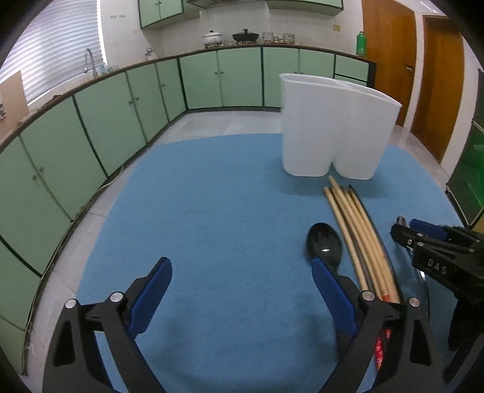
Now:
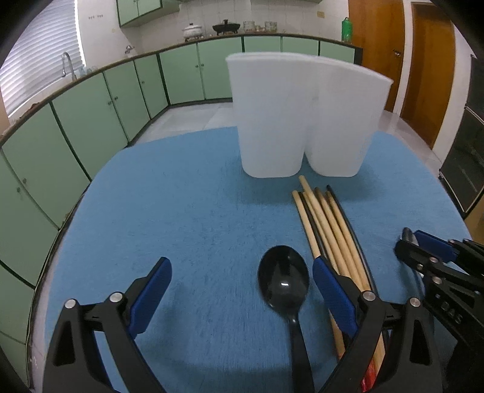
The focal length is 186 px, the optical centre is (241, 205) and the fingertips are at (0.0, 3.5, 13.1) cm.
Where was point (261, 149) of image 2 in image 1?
[302, 152]
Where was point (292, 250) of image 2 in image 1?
[331, 227]
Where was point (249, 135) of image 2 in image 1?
[292, 141]
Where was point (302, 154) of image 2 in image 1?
[330, 159]
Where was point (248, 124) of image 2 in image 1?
[292, 132]
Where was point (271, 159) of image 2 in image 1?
[309, 161]
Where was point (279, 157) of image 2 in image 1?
[315, 160]
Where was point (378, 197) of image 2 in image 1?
[390, 197]
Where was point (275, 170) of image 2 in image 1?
[310, 170]
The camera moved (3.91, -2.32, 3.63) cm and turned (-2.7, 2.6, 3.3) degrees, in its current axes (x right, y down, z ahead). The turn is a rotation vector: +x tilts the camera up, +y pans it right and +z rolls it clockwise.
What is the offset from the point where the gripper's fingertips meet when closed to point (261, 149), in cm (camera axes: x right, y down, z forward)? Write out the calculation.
In image 1: (302, 152)
Lens distortion: too large to triangulate
Depth ≈ 16.5 cm
Right of the camera ≈ 1.8 cm
Down from the camera ≈ -5.2 cm
Offset = (right, down, depth) − fingertips = (1.8, -5.2, 16.5) − (0.0, 3.5, 13.1) = (1.8, -8.7, 3.4) cm
Would closing now pinch that exact spot? no
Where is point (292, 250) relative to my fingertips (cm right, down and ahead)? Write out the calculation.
In image 1: (331, 227)
Lens distortion: small
With the camera's turn undone = (331, 227) rotated by (2.7, -2.6, -3.3) degrees = (321, 213)
Shift in y = 213 − 250 = -37 px
Pixels from centre = 213 − 205 = 8 px
Depth = (focal length × move down − pixels from centre × move ahead) / shift = (186 × (-2.32) − 8 × 3.63) / (-37) = (-431.52 − 29.04) / (-37) = -460.56 / (-37) = 12.4 cm
Right of the camera ≈ 3.6 cm
Down from the camera ≈ 3.2 cm
Offset = (right, down, depth) − fingertips = (3.6, 3.2, 12.4) − (0.0, 3.5, 13.1) = (3.6, -0.3, -0.7) cm
Would closing now pinch that exact spot? maybe
